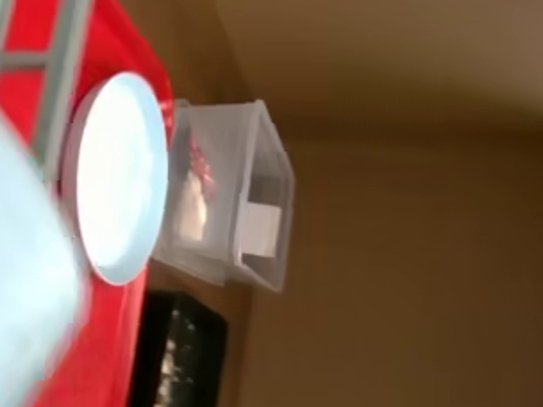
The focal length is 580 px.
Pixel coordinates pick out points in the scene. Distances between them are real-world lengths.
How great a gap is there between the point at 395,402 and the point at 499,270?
0.305 metres

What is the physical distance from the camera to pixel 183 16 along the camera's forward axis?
0.666m

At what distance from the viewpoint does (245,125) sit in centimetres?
60.9

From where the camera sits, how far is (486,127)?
1.081 metres

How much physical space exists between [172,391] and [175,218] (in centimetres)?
19.8

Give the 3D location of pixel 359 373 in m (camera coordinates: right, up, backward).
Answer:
(0.164, -0.322, -1.092)

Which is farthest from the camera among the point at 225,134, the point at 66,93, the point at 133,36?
the point at 225,134

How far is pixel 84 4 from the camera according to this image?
26.1 cm

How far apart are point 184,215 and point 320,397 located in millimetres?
632

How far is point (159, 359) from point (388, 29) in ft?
1.720

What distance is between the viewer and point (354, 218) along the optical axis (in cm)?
116.3

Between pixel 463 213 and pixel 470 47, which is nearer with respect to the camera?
pixel 470 47

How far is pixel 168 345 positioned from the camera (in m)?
0.586

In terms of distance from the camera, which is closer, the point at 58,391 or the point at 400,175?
the point at 58,391

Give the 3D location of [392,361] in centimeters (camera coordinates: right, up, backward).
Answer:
(22.2, -29.6, -108.6)

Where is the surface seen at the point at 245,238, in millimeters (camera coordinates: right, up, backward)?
(-41, -54, -880)

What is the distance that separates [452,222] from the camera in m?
1.120

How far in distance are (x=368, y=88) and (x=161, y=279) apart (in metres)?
0.506

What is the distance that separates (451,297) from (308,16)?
58.7cm

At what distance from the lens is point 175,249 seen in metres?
0.613

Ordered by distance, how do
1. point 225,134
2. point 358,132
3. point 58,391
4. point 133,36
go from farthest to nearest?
point 358,132 > point 225,134 > point 133,36 > point 58,391

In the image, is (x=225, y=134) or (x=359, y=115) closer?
(x=225, y=134)

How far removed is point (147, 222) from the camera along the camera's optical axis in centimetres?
56.9
